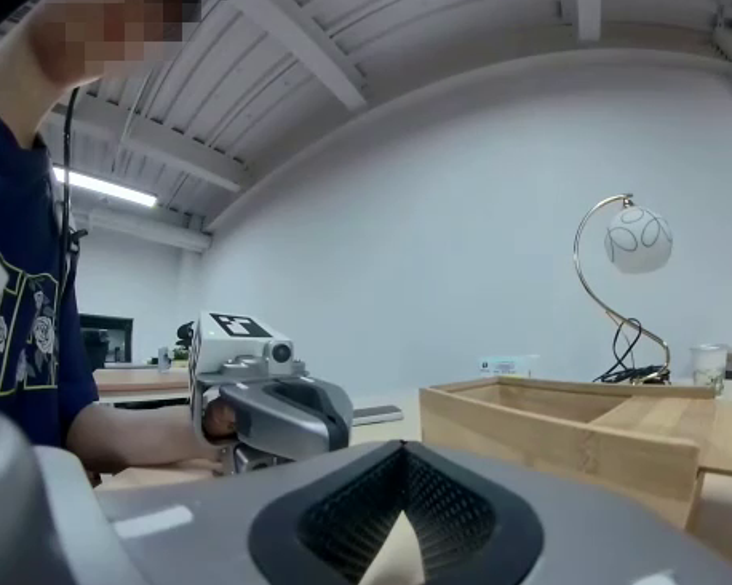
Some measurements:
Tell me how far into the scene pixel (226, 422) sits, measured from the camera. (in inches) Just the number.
6.1
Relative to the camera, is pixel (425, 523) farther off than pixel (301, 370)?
No
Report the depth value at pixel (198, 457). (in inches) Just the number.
6.6
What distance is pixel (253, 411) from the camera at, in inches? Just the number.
5.1
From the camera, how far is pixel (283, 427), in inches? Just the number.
4.7
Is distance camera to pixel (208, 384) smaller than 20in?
Yes
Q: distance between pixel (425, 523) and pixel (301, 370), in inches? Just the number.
6.7
